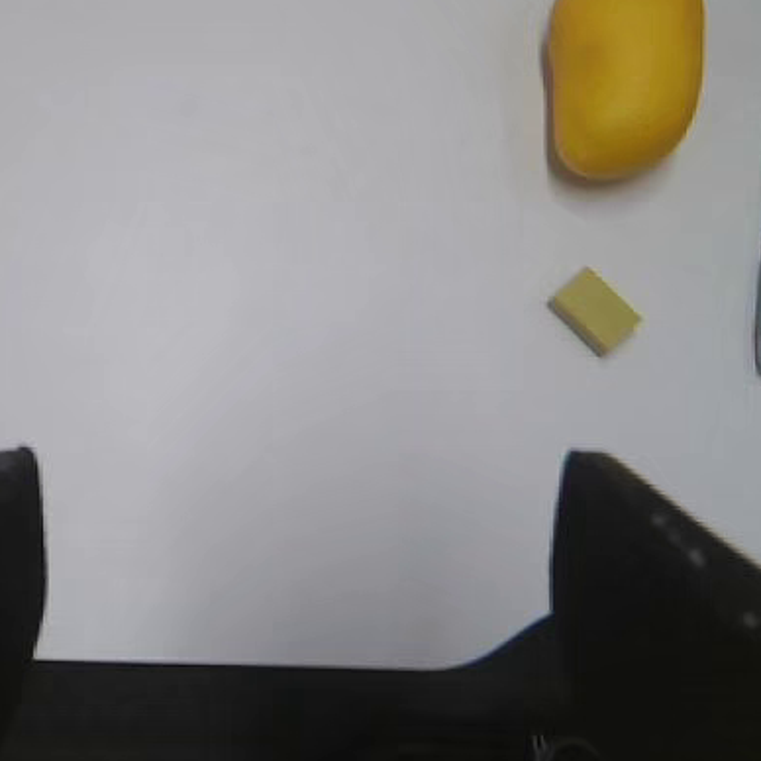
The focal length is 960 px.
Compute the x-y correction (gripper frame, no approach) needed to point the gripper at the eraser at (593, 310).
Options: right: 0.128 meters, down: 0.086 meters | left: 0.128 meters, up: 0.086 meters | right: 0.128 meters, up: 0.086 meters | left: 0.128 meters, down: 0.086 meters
right: 0.128 meters, down: 0.086 meters
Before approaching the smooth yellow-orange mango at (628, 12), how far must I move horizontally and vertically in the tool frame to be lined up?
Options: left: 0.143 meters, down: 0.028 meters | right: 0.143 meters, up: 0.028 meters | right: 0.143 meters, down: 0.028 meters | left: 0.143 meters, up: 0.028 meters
right: 0.143 meters, up: 0.028 meters
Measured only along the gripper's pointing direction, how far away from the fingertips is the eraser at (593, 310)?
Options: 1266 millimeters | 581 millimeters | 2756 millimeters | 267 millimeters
267 millimeters
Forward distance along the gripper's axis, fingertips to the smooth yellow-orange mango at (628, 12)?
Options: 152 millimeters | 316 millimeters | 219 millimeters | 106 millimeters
316 millimeters
